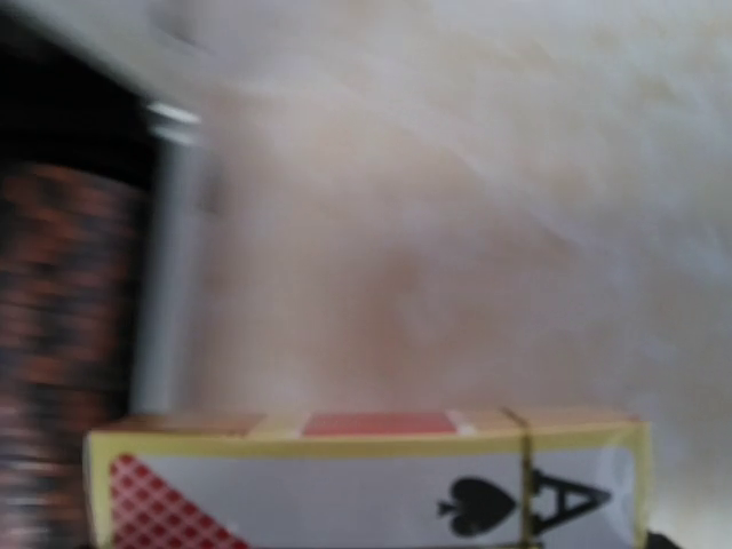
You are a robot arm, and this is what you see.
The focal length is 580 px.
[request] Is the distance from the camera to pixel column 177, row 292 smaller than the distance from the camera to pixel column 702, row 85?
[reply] yes
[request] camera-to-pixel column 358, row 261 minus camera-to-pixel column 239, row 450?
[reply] 8.4 cm
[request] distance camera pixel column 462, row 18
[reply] 18.1 cm
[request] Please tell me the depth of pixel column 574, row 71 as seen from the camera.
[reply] 17.8 cm
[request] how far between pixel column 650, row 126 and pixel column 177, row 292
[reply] 15.4 cm
